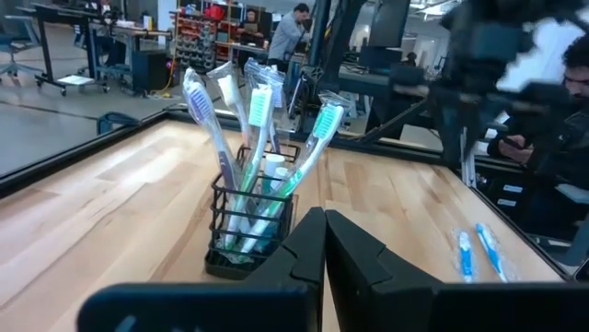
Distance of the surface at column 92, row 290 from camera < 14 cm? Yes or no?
no

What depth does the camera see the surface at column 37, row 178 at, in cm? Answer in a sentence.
The surface at column 37, row 178 sits 40.8 cm from the camera.

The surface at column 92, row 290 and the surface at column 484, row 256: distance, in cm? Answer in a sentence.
The surface at column 92, row 290 and the surface at column 484, row 256 sit about 47.5 cm from each other.

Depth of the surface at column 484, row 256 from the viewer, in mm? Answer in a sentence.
Seen from the camera, the surface at column 484, row 256 lies at a depth of 416 mm.

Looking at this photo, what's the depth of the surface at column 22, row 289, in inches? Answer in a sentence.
In camera coordinates, the surface at column 22, row 289 has a depth of 10.2 in.

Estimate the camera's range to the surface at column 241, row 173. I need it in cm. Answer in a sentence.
In camera coordinates, the surface at column 241, row 173 has a depth of 29.2 cm.

